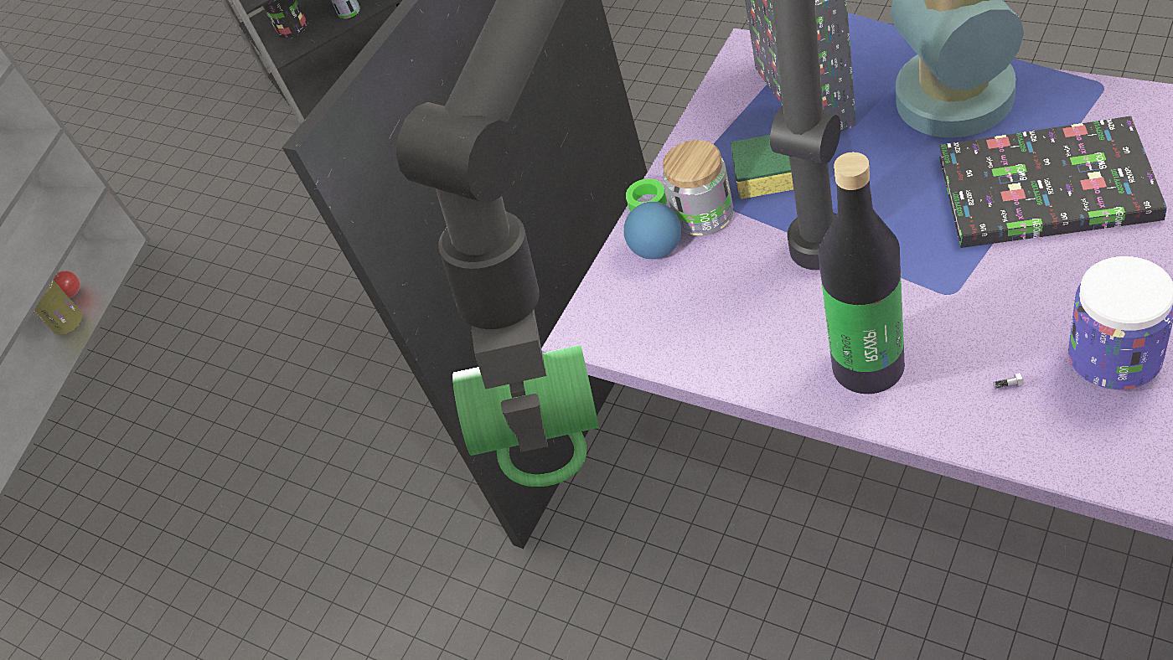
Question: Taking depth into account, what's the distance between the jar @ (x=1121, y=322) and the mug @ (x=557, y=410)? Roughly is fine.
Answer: 2 feet

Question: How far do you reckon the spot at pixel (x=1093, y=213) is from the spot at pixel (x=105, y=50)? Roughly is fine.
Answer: 9 feet

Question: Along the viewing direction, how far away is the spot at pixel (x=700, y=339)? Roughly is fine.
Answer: 4 feet

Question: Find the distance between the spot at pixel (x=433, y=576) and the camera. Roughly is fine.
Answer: 6 feet

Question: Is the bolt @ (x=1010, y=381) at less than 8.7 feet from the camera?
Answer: yes

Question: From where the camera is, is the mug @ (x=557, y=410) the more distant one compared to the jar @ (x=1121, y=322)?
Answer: no

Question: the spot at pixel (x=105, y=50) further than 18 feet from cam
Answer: no

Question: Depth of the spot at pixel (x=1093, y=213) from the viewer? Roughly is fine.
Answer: 4 feet

